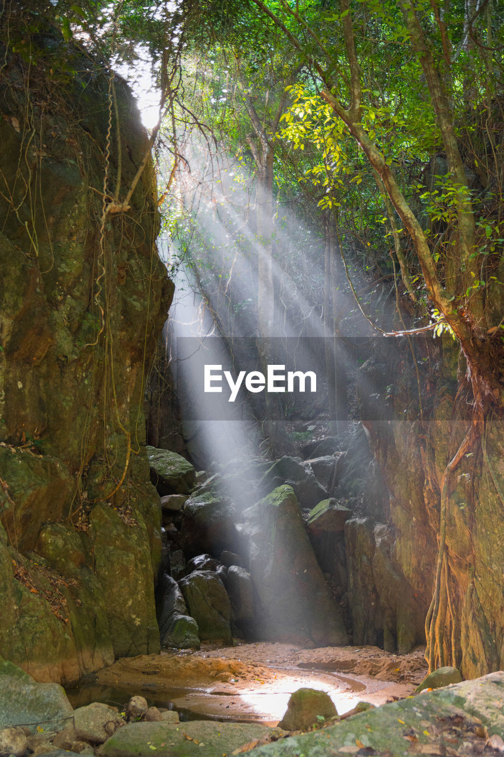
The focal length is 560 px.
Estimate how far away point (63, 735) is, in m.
3.277
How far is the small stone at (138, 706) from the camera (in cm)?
398.8
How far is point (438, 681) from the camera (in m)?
3.830
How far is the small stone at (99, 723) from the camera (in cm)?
347.5
